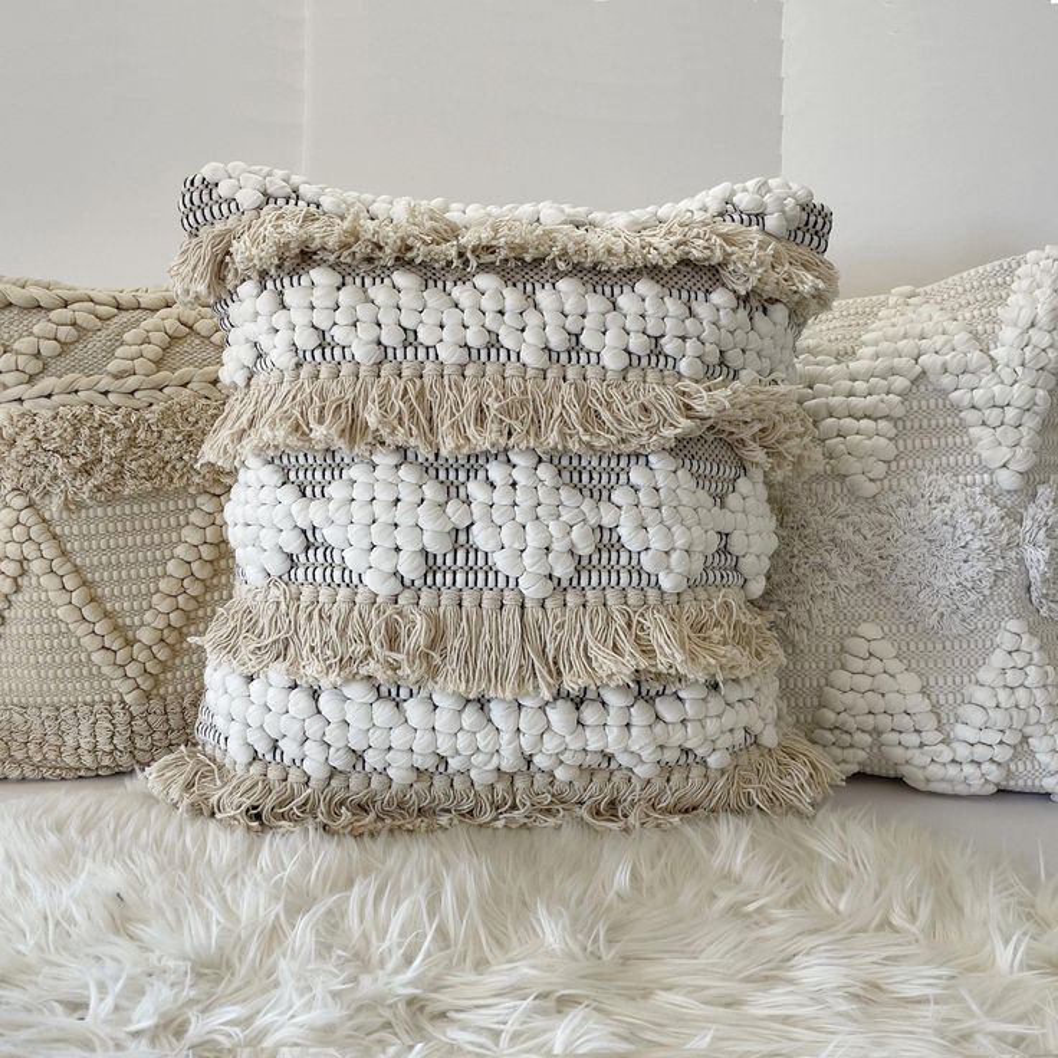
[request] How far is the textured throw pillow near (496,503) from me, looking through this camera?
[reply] 93.5 cm.
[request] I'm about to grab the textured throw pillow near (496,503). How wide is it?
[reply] 43.0 cm.
